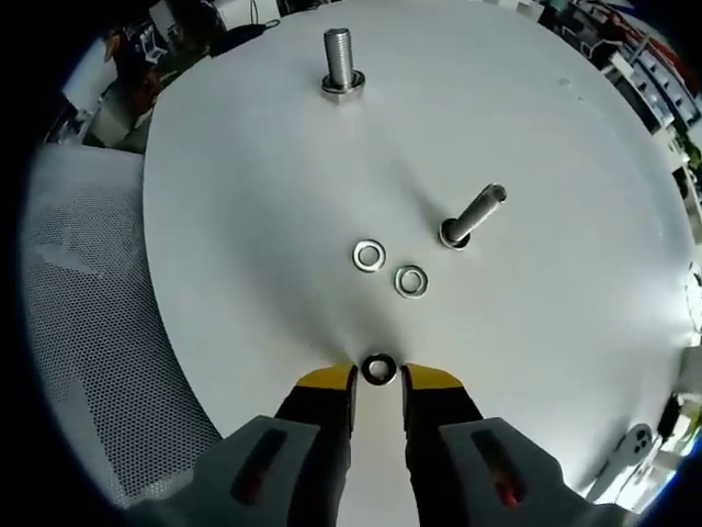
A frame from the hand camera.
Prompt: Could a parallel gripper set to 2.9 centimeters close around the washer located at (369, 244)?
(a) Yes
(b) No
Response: a

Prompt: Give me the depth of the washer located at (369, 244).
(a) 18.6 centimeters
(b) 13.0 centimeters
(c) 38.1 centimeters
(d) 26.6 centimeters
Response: b

